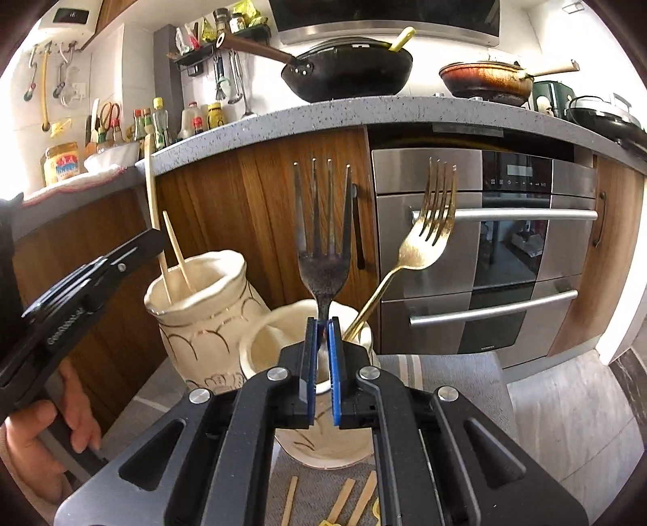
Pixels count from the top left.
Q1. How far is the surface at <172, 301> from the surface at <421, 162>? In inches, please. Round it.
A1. About 15 in apart.

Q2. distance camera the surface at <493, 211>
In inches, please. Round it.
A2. 13 in or so.

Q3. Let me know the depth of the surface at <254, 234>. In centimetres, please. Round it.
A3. The surface at <254, 234> sits about 45 cm away.

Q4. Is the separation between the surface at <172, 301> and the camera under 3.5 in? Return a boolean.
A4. false

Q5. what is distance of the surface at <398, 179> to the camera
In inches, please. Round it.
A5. Looks like 15 in.

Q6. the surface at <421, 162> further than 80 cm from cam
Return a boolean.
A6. false

